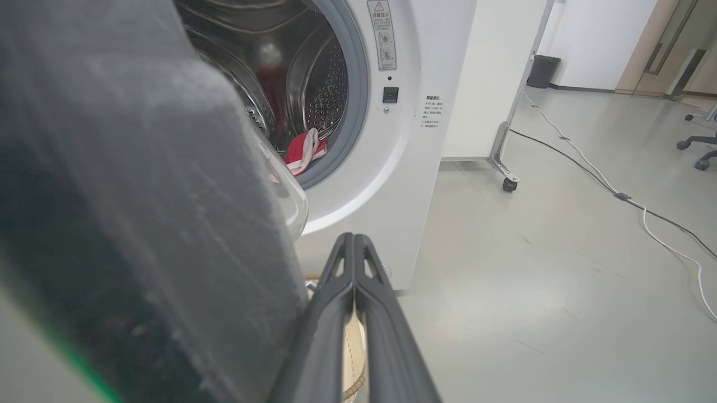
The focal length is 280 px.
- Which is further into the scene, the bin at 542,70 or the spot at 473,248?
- I'd go with the bin at 542,70.
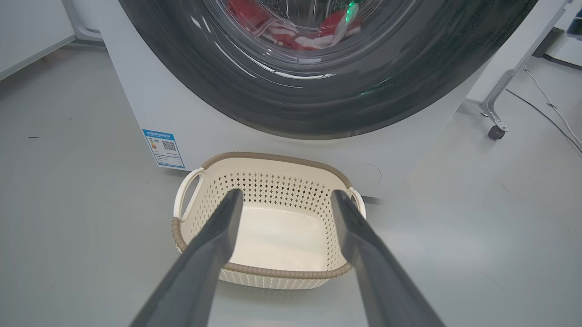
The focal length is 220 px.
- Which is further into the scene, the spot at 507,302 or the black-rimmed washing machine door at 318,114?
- I'd go with the spot at 507,302.
